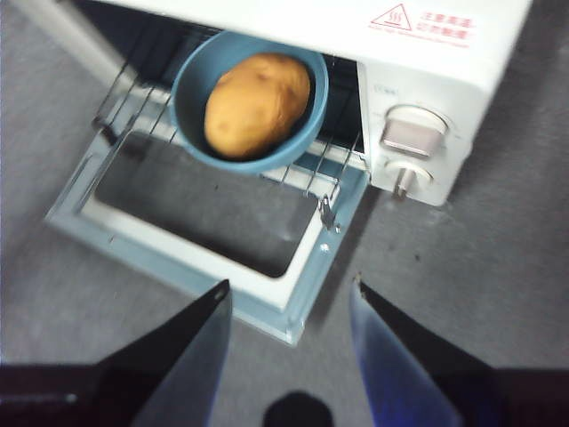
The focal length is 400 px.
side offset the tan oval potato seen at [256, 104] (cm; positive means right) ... -2.4
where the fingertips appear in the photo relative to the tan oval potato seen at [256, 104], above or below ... below
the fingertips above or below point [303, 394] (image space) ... above
